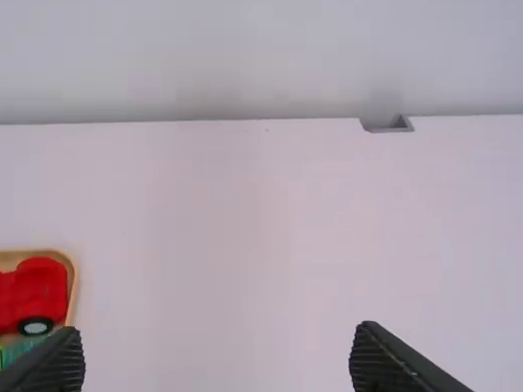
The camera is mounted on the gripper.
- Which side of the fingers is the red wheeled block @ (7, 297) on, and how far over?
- Left by 16.9cm.
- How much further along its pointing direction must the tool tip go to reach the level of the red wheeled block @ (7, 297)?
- Approx. 17.9cm.
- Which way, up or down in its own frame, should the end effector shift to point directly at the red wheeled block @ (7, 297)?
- Down.
